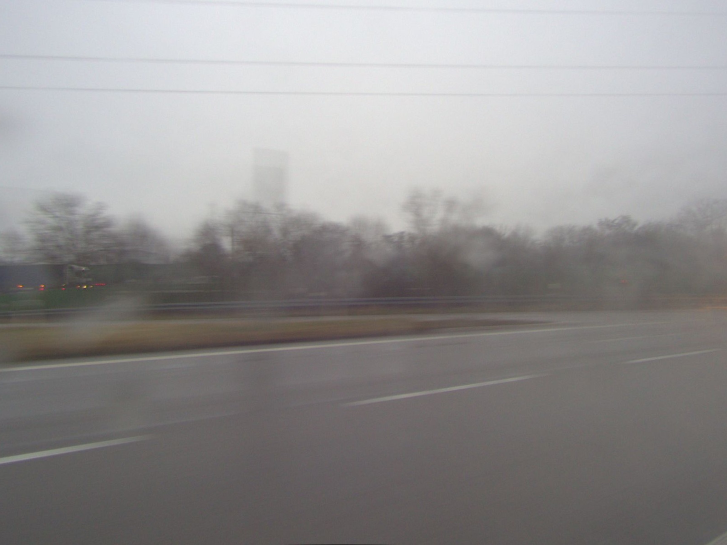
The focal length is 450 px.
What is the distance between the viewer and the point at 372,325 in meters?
12.0

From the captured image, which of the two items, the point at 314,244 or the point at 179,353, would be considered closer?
the point at 179,353

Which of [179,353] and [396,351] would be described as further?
[396,351]

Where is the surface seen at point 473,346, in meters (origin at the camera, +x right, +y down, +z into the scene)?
(2.31, 1.50, 9.54)

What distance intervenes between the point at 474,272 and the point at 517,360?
1981cm

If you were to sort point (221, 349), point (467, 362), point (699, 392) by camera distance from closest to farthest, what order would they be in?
point (699, 392) < point (467, 362) < point (221, 349)

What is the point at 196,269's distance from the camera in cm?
2680

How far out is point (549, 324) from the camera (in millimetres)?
13792

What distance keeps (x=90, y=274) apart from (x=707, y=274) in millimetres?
40303

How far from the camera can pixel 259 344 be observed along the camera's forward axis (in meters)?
9.52

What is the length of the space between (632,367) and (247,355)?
672 cm

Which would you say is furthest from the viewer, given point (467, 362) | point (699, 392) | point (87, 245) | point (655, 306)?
point (87, 245)

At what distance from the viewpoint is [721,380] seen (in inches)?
269

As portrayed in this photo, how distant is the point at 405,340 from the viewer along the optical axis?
417 inches

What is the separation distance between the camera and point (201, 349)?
337 inches

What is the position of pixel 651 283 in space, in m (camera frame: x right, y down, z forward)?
(16.02, 0.61, 25.73)

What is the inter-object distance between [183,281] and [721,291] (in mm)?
31854

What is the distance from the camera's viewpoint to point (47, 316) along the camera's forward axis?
26.5 metres

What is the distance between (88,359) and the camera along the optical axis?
780 cm

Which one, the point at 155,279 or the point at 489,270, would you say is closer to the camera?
the point at 489,270

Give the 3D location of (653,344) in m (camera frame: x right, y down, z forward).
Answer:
(6.47, 1.54, 10.33)

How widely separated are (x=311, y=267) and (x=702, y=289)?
22791 millimetres

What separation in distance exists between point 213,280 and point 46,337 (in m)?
16.4
